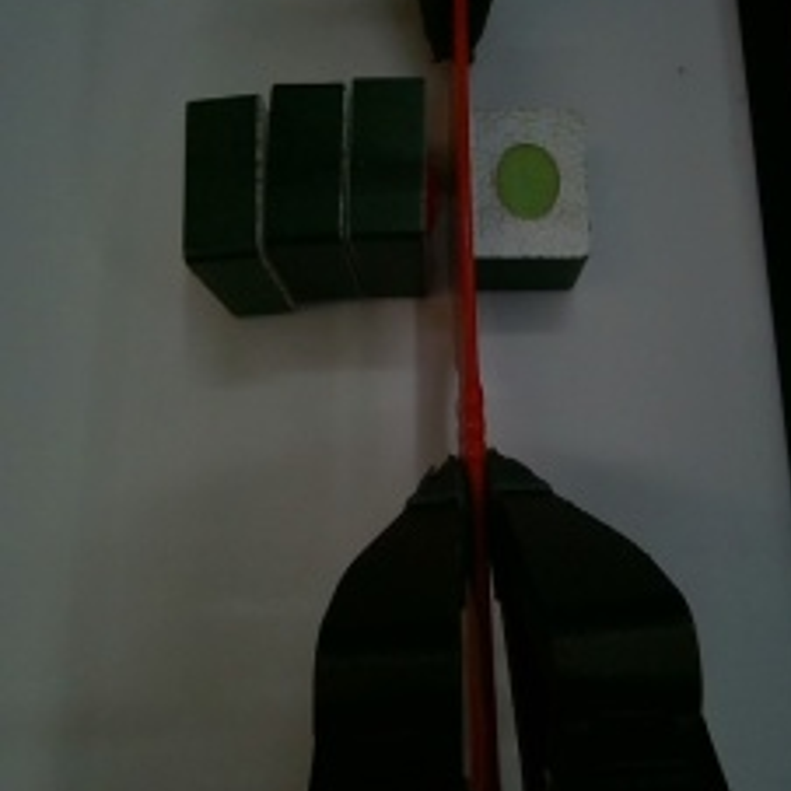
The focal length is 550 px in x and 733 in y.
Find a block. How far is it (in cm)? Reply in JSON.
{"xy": [386, 176], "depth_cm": 14.3}
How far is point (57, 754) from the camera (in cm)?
16.2
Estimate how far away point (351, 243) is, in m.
0.142
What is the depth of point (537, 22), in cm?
20.4
